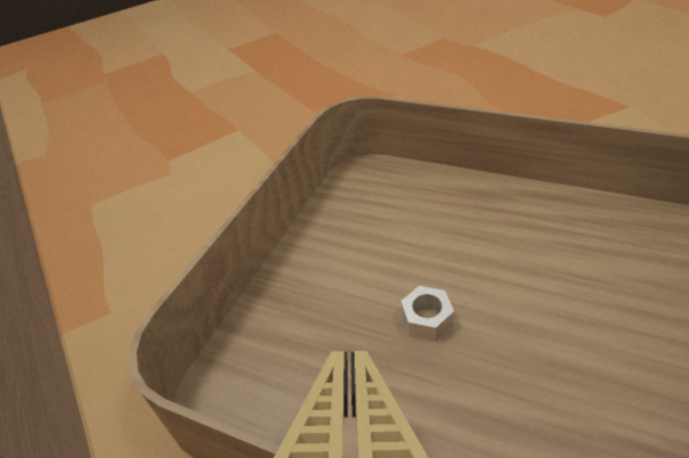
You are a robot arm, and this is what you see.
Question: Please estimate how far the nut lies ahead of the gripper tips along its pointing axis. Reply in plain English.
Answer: 58 mm in the pointing direction.

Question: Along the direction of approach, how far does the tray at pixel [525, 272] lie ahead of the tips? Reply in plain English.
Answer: Still 72 mm.

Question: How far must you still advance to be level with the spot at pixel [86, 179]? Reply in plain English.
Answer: Around 179 mm forward.

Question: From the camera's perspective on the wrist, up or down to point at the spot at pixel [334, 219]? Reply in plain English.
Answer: Camera frame says up.

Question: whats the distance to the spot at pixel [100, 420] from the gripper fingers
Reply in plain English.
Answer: That's about 113 mm.

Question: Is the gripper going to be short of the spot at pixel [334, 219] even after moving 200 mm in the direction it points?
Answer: no

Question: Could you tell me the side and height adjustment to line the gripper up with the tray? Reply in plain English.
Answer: Move 80 mm right and 9 mm up to align with the tray.

